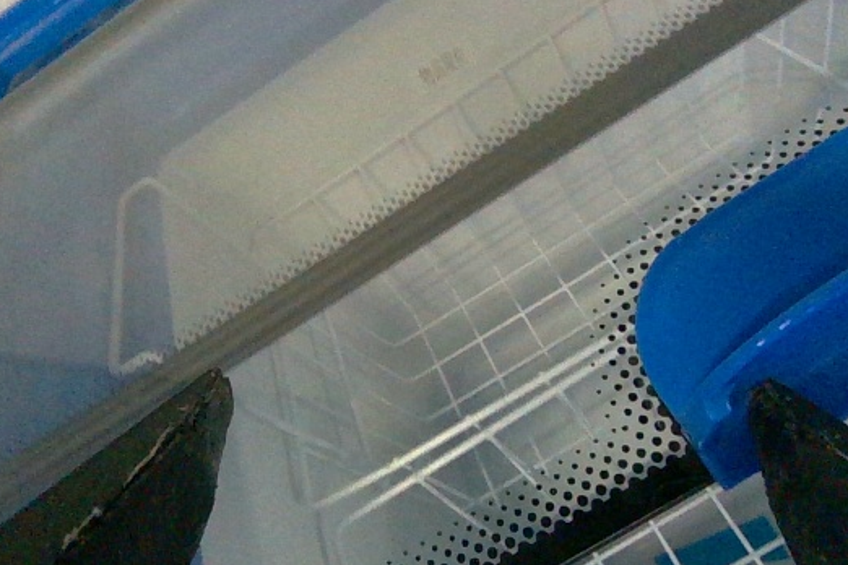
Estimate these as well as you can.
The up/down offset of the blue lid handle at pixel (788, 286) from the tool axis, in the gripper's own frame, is 1.6 centimetres up.
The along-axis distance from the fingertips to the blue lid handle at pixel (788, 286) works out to 0.8 centimetres.
